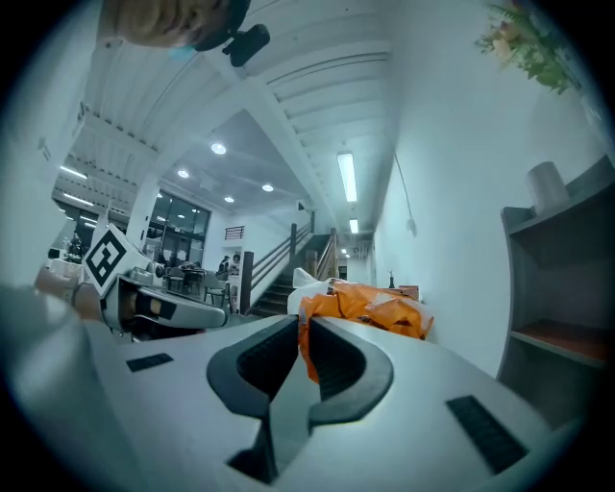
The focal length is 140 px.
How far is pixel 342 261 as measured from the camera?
4450 millimetres

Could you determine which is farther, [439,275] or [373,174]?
[373,174]

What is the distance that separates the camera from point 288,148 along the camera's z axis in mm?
1694

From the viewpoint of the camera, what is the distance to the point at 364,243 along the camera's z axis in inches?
166.61

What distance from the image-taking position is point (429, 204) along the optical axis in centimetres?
78.6

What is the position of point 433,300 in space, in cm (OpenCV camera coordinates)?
(83.3, 36.2, 73.2)

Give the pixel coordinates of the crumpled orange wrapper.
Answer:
[370,310]

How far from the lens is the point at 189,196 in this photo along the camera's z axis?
3.142 m

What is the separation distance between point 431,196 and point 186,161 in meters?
3.538

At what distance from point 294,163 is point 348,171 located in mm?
793

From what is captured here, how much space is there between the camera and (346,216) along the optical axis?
4056mm

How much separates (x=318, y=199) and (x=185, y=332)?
3.106 metres

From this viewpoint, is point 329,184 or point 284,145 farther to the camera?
point 329,184

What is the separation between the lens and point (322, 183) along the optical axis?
2.687 m

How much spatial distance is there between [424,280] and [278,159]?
8.255 ft

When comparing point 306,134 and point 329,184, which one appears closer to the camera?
point 306,134

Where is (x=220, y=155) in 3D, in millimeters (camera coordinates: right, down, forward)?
(-1445, -1516, 2016)

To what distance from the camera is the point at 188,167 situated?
220.6cm
